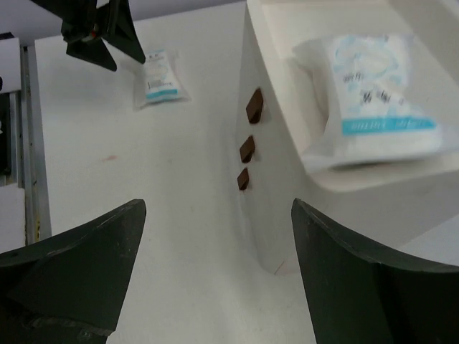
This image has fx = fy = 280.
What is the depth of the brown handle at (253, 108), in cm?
29.6
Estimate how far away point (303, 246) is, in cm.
12.7
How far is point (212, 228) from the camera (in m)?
0.432
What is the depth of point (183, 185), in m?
0.469
